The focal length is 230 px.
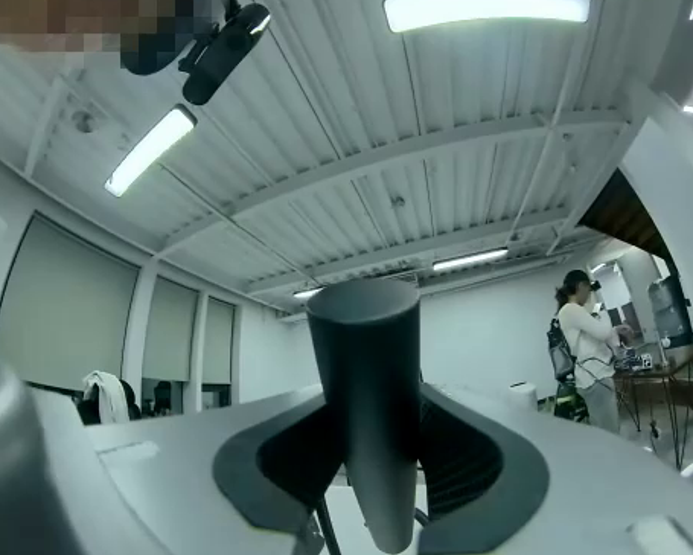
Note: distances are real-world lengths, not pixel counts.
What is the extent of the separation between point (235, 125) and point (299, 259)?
222.1 cm

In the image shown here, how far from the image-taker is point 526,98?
4.058 feet

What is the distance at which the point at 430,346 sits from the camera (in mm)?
4055

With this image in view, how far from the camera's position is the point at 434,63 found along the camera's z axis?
114.9 centimetres

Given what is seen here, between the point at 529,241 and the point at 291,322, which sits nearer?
the point at 529,241

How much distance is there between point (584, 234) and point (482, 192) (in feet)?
9.290

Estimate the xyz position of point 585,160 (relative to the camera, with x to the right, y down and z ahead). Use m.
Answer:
(2.742, -1.402, 1.649)

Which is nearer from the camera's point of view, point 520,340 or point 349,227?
point 349,227

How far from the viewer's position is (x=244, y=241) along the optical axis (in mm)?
3034

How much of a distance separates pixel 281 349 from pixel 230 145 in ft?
13.534

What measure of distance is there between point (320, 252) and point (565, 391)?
321.2 centimetres

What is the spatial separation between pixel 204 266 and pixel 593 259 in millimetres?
7224

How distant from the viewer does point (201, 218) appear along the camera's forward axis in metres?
2.501

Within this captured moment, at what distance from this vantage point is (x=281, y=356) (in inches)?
189.62

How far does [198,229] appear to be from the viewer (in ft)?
8.025

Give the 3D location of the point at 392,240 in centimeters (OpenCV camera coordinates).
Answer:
(64.7, -53.9, 322.6)

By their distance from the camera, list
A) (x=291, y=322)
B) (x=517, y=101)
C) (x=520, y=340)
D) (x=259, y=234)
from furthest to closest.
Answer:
(x=291, y=322) → (x=520, y=340) → (x=259, y=234) → (x=517, y=101)

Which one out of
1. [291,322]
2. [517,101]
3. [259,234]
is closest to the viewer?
[517,101]

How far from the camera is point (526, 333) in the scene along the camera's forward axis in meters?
3.392

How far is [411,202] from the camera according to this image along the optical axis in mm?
2505

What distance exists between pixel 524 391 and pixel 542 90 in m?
3.867

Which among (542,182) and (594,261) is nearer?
(542,182)

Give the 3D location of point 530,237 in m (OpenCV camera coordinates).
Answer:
(3.125, -0.701, 3.151)
